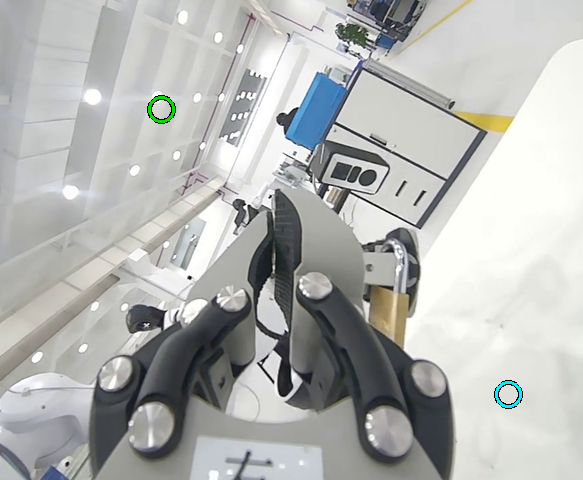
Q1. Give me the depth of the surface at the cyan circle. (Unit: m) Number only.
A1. 0.32

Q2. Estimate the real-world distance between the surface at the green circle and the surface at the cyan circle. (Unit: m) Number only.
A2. 5.46

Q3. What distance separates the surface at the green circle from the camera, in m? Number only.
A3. 4.76

